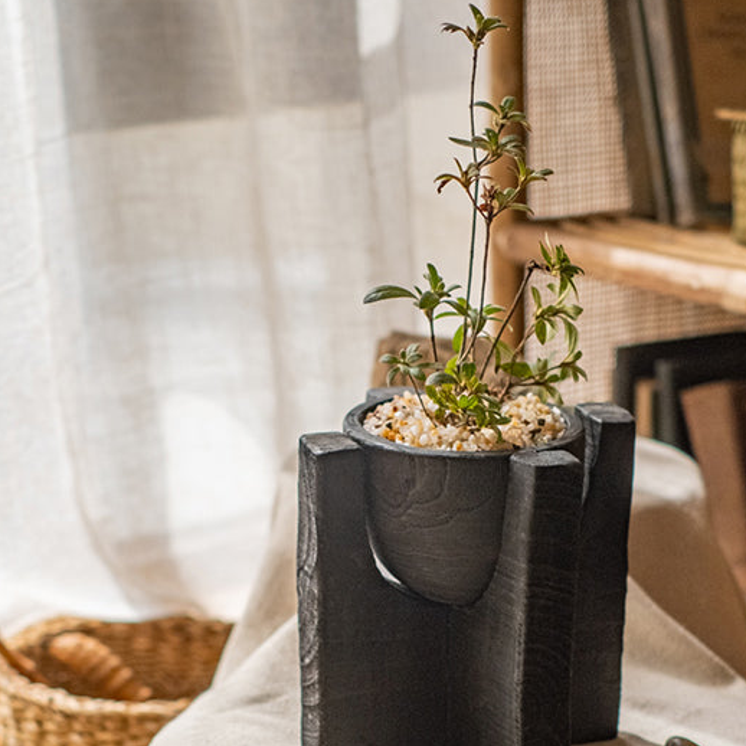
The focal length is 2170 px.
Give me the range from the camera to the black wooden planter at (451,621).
113 cm
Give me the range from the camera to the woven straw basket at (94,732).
146 cm
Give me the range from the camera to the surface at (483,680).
110 cm
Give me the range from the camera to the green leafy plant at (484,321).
108 cm
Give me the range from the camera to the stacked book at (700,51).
161 cm
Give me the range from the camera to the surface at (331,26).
159 cm
